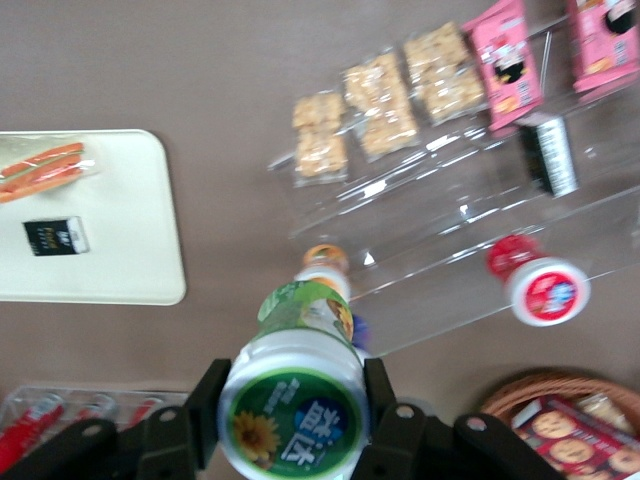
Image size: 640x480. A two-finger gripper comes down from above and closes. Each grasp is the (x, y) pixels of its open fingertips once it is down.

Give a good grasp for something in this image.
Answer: [[49, 208], [69, 257]]

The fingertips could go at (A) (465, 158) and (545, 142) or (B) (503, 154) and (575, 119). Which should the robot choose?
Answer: B

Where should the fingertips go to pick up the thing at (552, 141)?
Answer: [[509, 164], [575, 137]]

